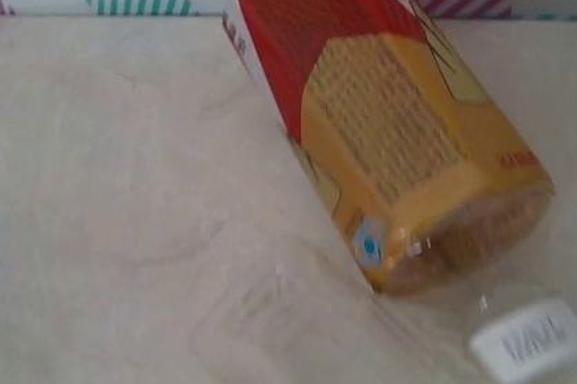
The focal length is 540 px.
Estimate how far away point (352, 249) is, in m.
0.177
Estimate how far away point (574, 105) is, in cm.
20.6
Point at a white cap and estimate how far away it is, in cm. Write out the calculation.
Position in the image: (526, 339)
Opposite edges: (513, 312), (544, 374)
Span in the image = √((544 − 513)² + (374 − 312)²) = 69 px
True span ≈ 1.9 cm
Distance = focal length × true span ÷ span in the image = 540 × 1.9 ÷ 69 = 14.9 cm
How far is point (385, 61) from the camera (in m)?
0.176
